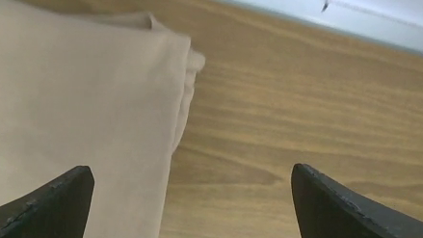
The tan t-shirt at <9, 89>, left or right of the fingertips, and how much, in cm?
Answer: It's 10.3 cm left.
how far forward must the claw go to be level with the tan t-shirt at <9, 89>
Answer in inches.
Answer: Approximately 3.3 in.
